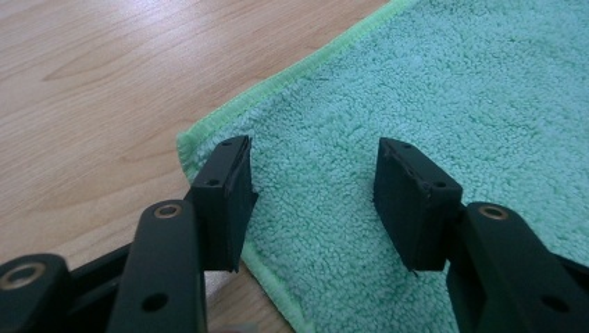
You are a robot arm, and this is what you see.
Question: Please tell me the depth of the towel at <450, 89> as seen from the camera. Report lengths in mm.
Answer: approximately 125 millimeters

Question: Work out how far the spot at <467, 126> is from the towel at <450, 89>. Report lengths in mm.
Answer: approximately 20 millimeters

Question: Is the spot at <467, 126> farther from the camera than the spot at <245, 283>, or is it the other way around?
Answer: the spot at <467, 126>

